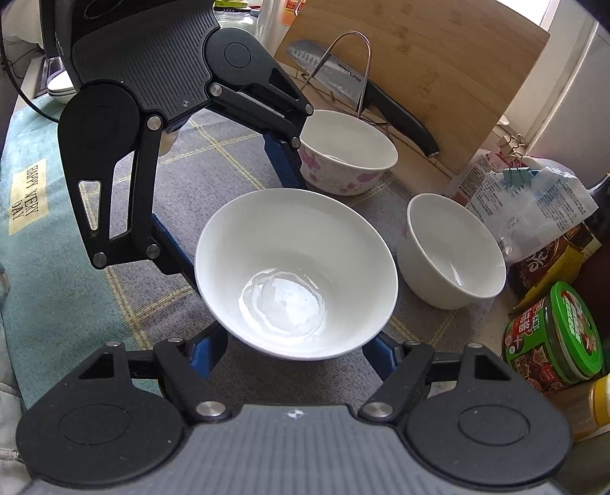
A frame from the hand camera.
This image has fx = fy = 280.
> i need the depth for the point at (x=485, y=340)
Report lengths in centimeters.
22.0 cm
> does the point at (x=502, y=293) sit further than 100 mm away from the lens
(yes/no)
yes
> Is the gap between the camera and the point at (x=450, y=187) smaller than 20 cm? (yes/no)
no
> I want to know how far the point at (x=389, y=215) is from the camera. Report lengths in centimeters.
28.6 cm
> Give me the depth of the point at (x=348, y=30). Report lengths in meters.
0.306 m
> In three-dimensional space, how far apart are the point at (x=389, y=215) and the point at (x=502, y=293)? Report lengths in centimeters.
16.8 cm
